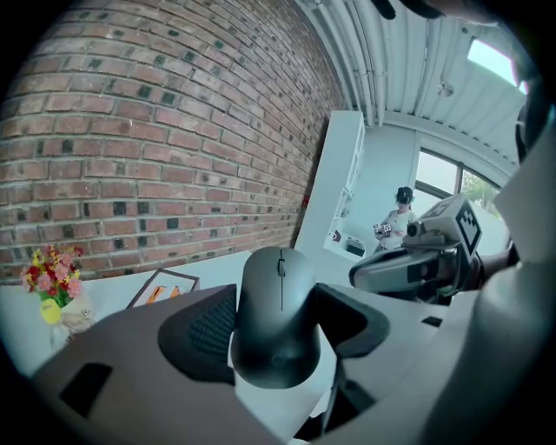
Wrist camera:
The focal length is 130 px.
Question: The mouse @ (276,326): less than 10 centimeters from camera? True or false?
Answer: True

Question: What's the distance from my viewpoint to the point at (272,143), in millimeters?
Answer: 639 millimeters

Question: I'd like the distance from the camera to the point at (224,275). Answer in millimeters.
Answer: 474 millimeters

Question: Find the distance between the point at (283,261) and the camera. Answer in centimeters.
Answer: 9.8 centimeters

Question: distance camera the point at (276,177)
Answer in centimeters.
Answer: 76.5 centimeters

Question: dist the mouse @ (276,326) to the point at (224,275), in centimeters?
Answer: 48.1 centimeters

